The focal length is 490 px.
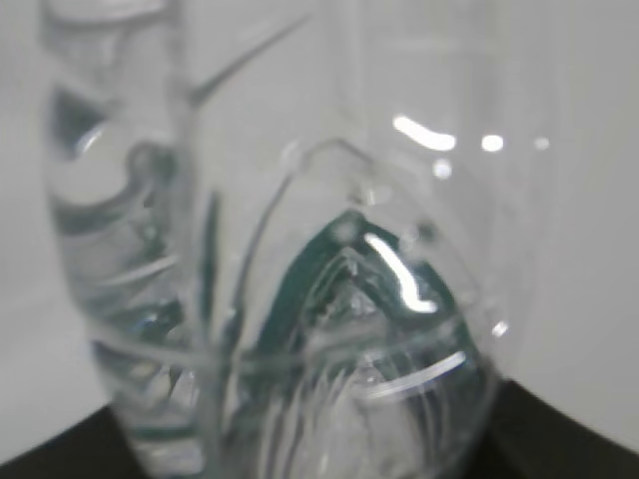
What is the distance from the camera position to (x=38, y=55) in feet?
0.77

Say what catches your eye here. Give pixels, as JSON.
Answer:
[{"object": "bottle", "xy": [301, 300]}]

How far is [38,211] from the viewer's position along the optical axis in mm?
242

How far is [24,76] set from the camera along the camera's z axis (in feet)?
0.74
